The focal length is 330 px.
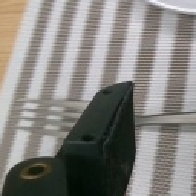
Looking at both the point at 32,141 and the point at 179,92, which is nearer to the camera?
the point at 179,92

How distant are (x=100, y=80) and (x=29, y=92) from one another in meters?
0.055

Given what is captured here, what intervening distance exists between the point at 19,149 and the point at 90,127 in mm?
163

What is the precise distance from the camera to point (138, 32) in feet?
0.686

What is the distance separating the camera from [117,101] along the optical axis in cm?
9.0

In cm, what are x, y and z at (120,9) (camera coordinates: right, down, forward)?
(1.5, -5.9, 22.3)

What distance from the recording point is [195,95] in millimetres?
176

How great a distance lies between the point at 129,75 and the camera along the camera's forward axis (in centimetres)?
20.3

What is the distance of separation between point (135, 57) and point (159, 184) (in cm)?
7.7

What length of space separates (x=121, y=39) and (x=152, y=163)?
82mm

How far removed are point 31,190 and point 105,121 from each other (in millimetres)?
23

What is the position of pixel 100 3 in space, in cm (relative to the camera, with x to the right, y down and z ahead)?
(0.2, -6.5, 23.4)

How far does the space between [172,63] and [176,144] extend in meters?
0.048

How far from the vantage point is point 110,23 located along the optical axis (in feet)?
0.733

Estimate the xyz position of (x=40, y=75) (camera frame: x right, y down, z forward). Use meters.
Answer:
(-0.037, -0.015, 0.243)

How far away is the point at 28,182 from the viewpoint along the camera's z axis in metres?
0.069

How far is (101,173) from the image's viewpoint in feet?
0.238

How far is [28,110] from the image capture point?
0.239 m

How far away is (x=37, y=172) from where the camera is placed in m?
0.074

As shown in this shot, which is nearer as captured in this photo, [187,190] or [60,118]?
[187,190]
